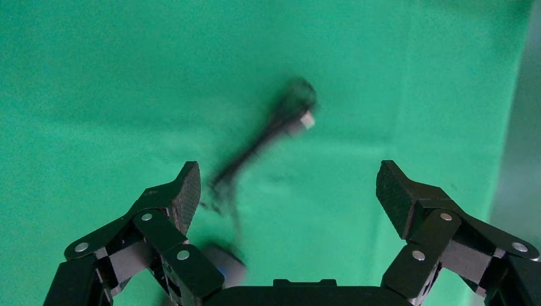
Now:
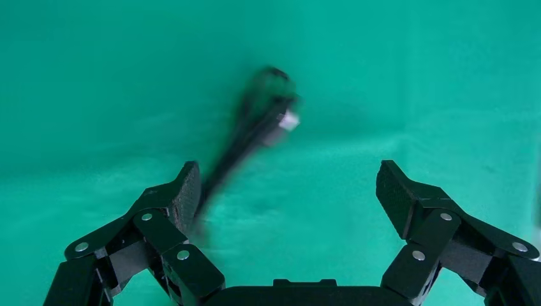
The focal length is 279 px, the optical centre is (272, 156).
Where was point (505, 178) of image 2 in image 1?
[466, 195]
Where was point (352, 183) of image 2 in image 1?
[346, 176]
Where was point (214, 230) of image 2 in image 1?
[239, 193]
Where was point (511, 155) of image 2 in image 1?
[473, 177]
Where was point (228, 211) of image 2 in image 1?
[251, 180]
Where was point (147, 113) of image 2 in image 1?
[208, 97]
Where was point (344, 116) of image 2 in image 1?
[348, 124]
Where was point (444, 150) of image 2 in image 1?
[420, 163]
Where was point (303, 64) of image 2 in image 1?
[324, 81]
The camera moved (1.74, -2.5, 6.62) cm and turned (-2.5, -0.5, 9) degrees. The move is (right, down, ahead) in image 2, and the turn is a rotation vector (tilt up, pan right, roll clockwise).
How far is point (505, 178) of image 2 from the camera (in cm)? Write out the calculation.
Match in image 1: (466, 195)
Lens distortion: small
Without the rotation = (466, 195) rotated by (2.5, 0.5, -9) degrees = (472, 152)
Shift in x = 472 − 505 = -33 px
Pixels from centre = 472 − 272 = 200 px
Depth = (focal length × move right − pixels from centre × move ahead) / shift = (279 × 1.74 − 200 × 6.62) / (-33) = (485.46 − 1324) / (-33) = -838.54 / (-33) = 25.4 cm
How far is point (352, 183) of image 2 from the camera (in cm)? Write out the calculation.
Match in image 1: (346, 176)
Lens distortion: small
Without the rotation = (346, 176) rotated by (2.5, 0.5, -9) degrees = (350, 152)
Shift in y = 152 − 183 = -31 px
Pixels from centre = 152 − 156 = -4 px
Depth = (focal length × move down − pixels from centre × move ahead) / shift = (279 × (-2.5) − (-4) × 6.62) / (-31) = (-697.5 − (-26.48)) / (-31) = -671.02 / (-31) = 21.6 cm
